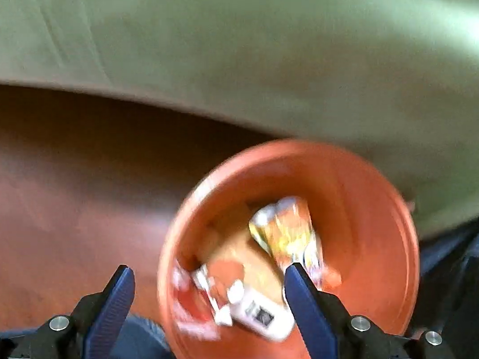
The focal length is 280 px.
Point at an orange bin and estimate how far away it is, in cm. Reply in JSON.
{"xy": [365, 225], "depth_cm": 26.2}
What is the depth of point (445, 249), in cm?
23.3
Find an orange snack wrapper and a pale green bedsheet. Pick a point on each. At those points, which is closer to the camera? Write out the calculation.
Orange snack wrapper: at (292, 234), depth ≈ 28.9 cm
Pale green bedsheet: at (209, 24), depth ≈ 13.6 cm
Compare the depths: 13.6 < 28.9
Answer: pale green bedsheet
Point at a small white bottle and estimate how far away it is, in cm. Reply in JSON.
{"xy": [260, 314], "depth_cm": 30.0}
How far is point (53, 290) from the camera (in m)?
0.424
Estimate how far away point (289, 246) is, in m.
0.289
